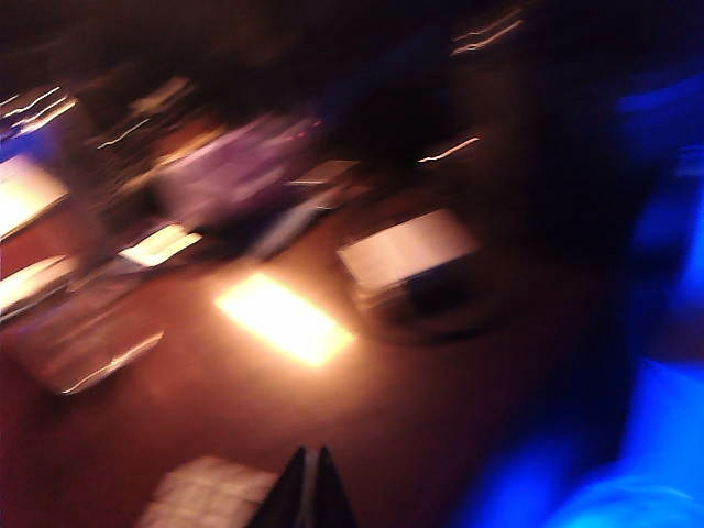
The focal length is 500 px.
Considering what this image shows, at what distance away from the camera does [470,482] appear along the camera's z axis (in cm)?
32.8

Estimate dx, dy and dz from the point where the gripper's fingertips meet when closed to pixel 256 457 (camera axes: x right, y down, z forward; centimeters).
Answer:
(-6.7, 10.8, 27.8)

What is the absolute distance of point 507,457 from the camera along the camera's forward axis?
1.102 ft

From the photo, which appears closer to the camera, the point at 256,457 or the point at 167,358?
the point at 256,457

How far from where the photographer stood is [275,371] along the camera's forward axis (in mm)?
433

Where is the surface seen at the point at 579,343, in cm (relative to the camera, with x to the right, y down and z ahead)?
(17.2, 6.4, 39.2)

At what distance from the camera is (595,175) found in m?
0.467

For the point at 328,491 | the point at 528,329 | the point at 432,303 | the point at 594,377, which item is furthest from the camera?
the point at 432,303

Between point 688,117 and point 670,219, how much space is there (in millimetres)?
95

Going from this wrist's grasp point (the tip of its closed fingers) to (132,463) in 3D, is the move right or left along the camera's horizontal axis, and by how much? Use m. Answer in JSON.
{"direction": "left", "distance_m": 0.167}

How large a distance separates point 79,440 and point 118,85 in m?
0.772

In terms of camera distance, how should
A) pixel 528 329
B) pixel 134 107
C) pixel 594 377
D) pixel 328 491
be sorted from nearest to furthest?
1. pixel 328 491
2. pixel 594 377
3. pixel 528 329
4. pixel 134 107

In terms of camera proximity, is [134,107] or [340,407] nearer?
[340,407]

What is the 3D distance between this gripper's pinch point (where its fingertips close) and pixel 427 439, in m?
0.281

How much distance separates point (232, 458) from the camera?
378 millimetres

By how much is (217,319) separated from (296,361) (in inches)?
4.42

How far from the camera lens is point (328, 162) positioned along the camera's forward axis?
674 mm

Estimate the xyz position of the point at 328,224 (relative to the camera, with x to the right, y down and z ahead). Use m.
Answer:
(-0.035, -0.044, 0.588)

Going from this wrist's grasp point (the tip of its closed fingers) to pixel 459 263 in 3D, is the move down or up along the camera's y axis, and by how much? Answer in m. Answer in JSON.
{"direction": "up", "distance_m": 0.036}

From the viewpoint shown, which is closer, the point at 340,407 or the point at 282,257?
the point at 340,407

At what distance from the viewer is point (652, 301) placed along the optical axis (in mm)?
410

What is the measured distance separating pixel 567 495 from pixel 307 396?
7.79 inches

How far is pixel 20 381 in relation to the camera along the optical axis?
492 millimetres

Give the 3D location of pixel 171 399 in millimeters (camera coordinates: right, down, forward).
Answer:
(-162, 119, 433)

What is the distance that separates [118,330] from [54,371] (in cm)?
6.7

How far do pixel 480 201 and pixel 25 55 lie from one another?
3.489ft

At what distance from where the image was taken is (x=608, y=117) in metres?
0.450
